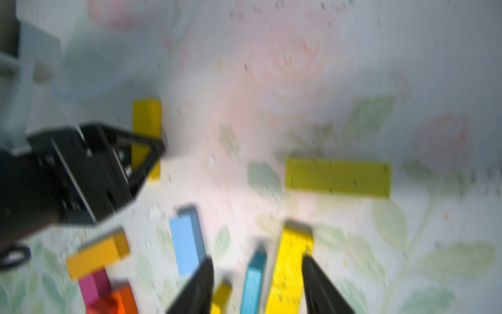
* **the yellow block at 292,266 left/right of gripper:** right
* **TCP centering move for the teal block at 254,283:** right: 1 millimeter, then down: 81 millimeters
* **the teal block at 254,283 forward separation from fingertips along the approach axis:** 38 millimeters
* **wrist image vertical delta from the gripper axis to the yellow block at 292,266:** down: 71 millimeters
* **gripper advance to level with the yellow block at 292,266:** 47 millimeters
